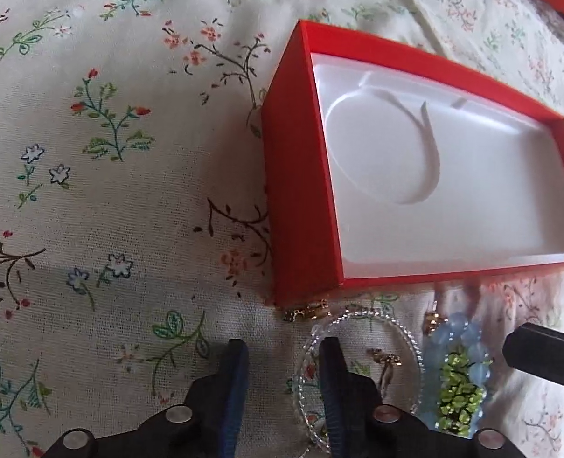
pixel x=387, y=87 distance from lens (cm):
13.3
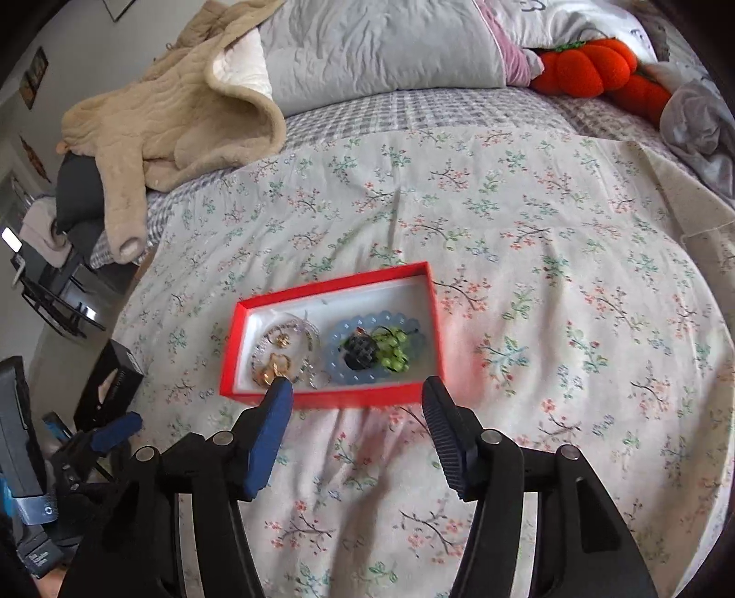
pixel x=555, y=245 distance from lens (cm):
23.5
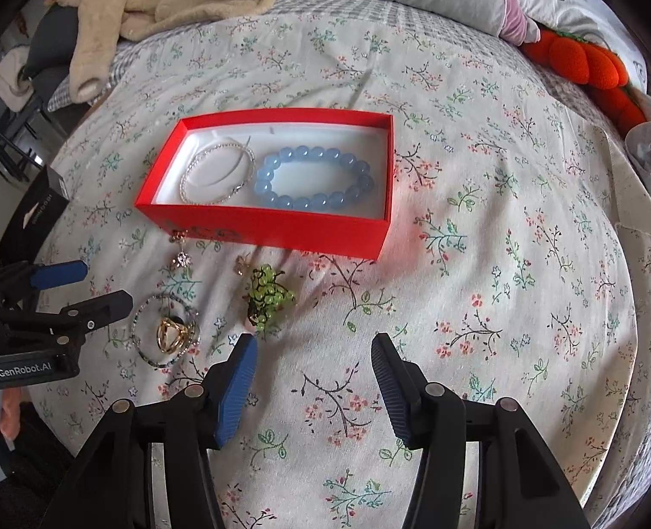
pixel x=175, y=183 distance from lens (cm):
18.3
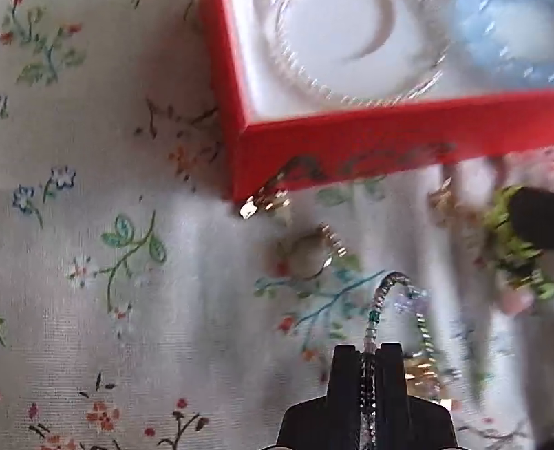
pixel x=283, y=215 distance from lens (cm):
18.0
